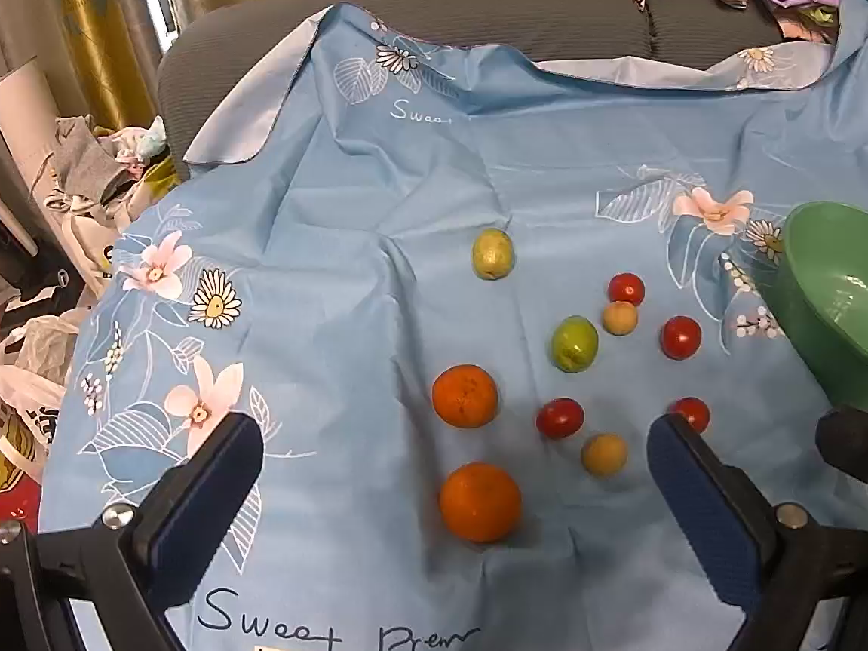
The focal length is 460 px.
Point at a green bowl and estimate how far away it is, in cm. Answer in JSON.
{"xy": [851, 274], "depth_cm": 33.0}
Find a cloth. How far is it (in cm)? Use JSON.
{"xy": [302, 287], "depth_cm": 36.7}
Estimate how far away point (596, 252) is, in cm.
39.5
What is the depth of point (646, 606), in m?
0.185
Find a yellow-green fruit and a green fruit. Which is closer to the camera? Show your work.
Yellow-green fruit: at (490, 250), depth ≈ 37.1 cm
Green fruit: at (574, 342), depth ≈ 30.2 cm
Depths: 30.2 < 37.1
Answer: green fruit
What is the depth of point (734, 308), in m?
0.312
